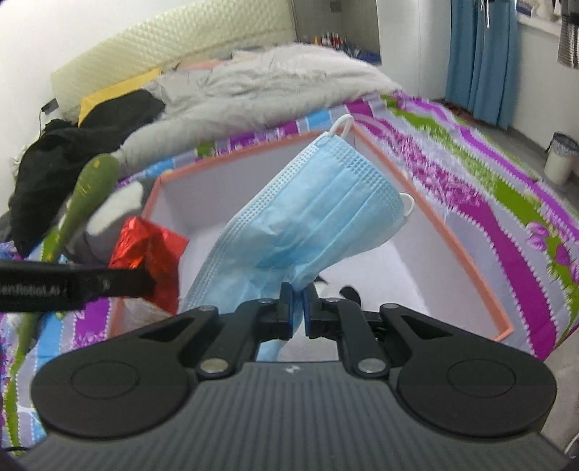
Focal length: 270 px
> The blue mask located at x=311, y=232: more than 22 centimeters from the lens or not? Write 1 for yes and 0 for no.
0
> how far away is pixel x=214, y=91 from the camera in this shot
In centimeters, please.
80 centimeters
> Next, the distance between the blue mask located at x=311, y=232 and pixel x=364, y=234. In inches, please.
1 inch
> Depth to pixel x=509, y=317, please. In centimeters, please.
23 centimeters
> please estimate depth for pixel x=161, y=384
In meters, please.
0.05 meters
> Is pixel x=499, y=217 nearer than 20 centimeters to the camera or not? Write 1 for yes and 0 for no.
0
